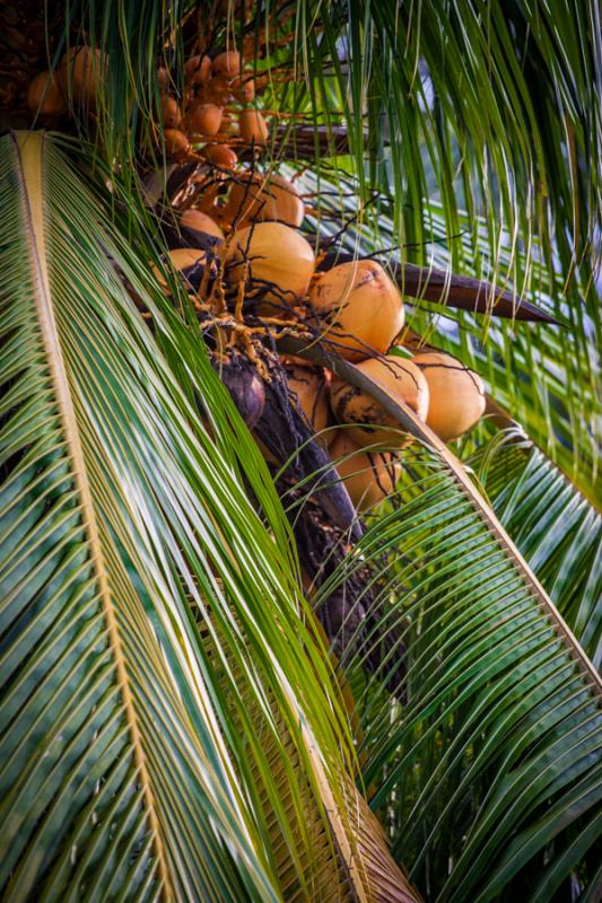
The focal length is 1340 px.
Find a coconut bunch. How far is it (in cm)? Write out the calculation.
Position in the image: (334, 323)
Edges: (216, 194), (446, 441)
Size in the image = √((446 − 216)² + (441 − 194)²) = 338 px
Physical size ≈ 67.1 cm
Distance = focal length × physical size ÷ size in the image = 1340 × 67.1 ÷ 338 = 266.0 cm
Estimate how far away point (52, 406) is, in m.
1.939
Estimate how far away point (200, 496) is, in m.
2.078
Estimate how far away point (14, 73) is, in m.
2.743
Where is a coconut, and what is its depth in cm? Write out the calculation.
Position in the image: (357, 308)
Edges: (337, 266), (380, 352)
Size in the image = √((380 − 337)² + (352 − 266)²) = 96 px
Physical size ≈ 19.0 cm
Distance = focal length × physical size ÷ size in the image = 1340 × 19.0 ÷ 96 = 265.2 cm
